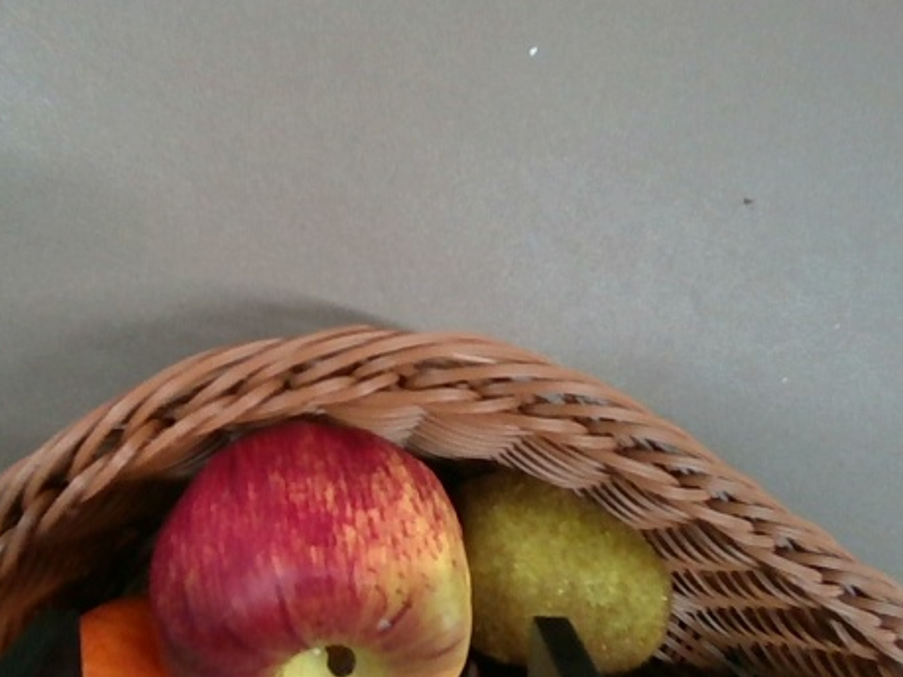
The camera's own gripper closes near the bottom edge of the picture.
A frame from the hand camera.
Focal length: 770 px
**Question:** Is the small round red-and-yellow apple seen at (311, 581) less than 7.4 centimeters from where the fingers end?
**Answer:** yes

